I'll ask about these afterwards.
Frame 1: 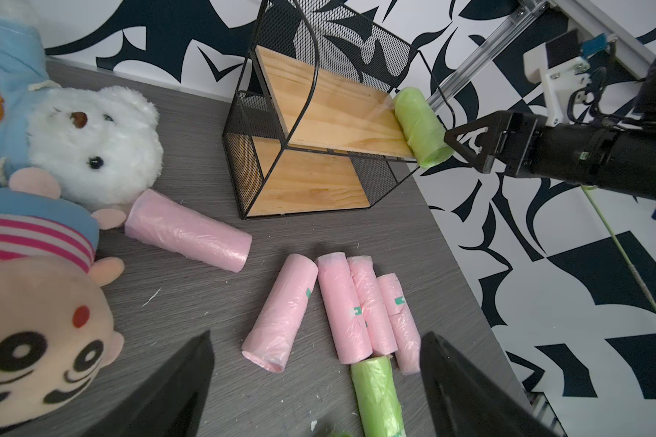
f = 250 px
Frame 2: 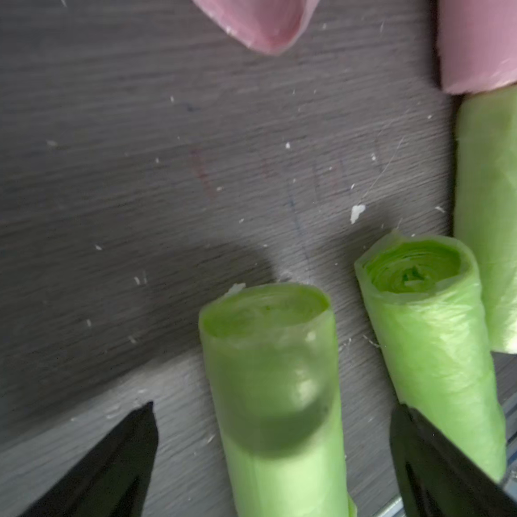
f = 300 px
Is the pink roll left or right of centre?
right
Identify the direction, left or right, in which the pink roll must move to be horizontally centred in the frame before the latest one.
right
